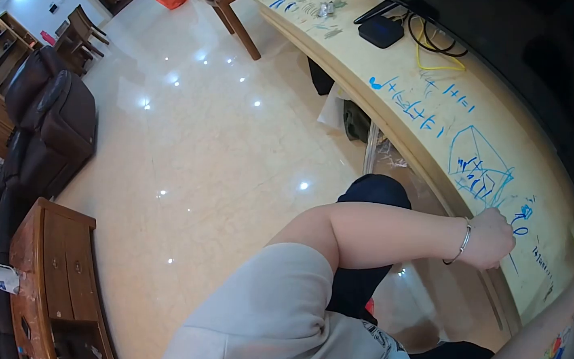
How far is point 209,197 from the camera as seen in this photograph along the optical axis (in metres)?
1.05

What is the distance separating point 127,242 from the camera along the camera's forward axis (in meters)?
1.10

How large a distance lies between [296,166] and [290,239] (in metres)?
0.71

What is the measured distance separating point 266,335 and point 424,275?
735 mm

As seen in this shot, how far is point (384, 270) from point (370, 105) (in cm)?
39.6

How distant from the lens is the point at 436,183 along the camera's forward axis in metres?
0.47

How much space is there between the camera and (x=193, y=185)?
1103mm

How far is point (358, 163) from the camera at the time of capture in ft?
2.99

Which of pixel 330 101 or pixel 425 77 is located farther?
pixel 330 101

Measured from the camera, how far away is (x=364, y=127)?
859mm

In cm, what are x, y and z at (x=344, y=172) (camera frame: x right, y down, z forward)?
(21.5, -2.4, 91.5)

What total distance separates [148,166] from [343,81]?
113.1cm

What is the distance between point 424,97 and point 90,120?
7.221 ft

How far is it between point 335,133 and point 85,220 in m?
1.56

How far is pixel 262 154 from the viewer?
3.478ft

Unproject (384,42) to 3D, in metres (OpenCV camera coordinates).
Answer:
(0.252, -0.325, 0.511)

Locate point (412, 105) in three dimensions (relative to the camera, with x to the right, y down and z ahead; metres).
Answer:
(0.265, -0.144, 0.449)

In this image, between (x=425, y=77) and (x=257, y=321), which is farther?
(x=425, y=77)

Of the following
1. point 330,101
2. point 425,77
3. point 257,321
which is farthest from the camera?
point 330,101

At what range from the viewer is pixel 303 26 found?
0.64 metres

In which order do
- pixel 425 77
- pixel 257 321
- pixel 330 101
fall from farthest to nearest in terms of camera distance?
pixel 330 101, pixel 425 77, pixel 257 321

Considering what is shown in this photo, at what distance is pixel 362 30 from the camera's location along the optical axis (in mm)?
533
